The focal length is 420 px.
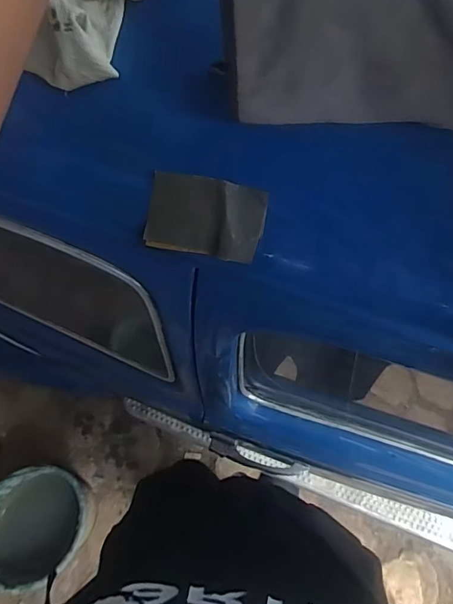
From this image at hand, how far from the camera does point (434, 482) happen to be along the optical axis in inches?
27.42

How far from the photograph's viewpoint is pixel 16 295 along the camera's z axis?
176.0 centimetres

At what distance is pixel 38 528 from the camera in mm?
1447

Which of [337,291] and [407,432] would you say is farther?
[407,432]

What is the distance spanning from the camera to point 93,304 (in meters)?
1.954

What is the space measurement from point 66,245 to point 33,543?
127.6 centimetres

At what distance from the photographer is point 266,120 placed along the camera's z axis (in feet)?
1.000

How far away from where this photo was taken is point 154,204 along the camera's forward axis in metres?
0.389

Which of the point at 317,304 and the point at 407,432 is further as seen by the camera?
the point at 407,432

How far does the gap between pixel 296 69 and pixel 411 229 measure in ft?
0.565

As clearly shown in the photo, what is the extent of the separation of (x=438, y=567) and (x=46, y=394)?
136.8cm

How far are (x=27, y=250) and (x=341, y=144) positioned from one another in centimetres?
161.0

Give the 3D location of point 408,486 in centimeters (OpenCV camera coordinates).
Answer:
(30.5, 29.6, 72.0)

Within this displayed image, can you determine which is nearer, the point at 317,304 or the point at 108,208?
the point at 317,304

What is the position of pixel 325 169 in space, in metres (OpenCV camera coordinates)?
(0.091, -0.122, 0.358)

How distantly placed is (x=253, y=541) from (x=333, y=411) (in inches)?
8.72

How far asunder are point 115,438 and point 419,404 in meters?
1.112

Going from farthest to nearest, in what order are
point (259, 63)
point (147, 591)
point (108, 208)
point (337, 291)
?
point (108, 208), point (337, 291), point (147, 591), point (259, 63)

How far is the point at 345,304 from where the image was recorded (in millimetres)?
376

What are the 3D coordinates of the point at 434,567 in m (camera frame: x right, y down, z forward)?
(0.633, 0.775, 1.342)

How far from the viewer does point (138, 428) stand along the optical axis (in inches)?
62.22

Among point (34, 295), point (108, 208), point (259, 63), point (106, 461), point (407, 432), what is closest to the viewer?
point (259, 63)

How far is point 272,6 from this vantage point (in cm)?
25.2
